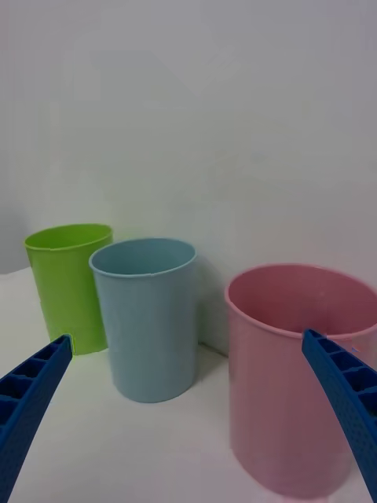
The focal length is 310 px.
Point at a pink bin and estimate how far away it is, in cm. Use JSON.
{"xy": [291, 377], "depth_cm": 28.8}
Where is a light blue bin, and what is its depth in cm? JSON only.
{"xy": [150, 322], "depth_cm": 42.9}
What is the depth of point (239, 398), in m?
0.353
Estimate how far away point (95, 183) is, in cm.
68.1
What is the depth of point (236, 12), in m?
0.384
